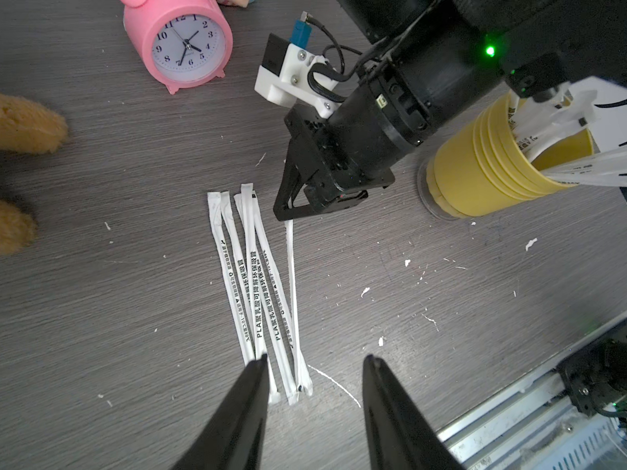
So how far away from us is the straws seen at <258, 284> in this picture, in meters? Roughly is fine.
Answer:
0.31 m
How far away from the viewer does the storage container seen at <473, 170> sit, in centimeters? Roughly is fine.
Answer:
30 cm
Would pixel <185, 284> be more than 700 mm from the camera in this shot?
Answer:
no
